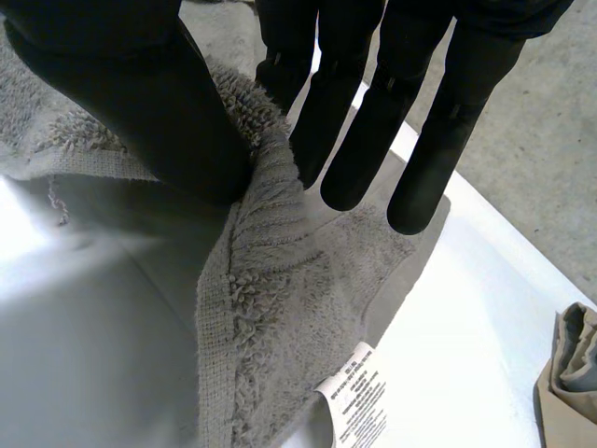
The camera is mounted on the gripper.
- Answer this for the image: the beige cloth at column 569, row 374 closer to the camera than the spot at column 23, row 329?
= No.
